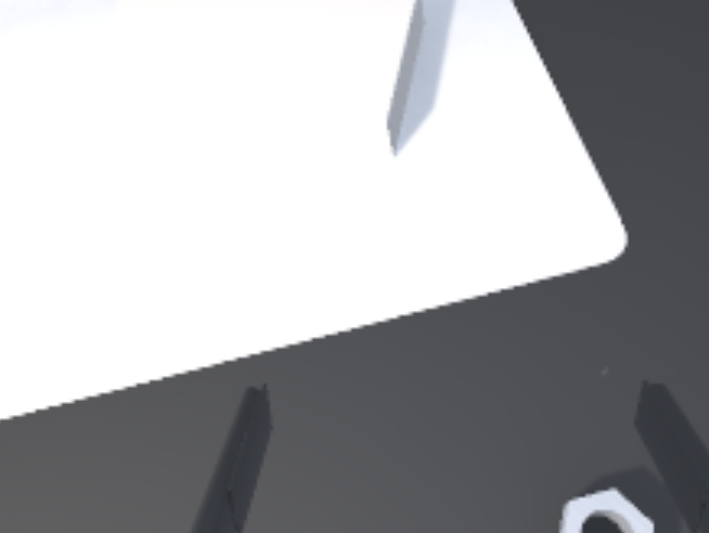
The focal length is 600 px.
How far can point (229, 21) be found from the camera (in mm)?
382

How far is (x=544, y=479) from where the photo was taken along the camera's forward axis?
24.8 centimetres

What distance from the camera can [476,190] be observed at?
32.5 cm

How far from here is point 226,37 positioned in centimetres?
37.5

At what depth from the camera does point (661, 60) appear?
0.34 metres

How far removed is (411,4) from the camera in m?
0.36
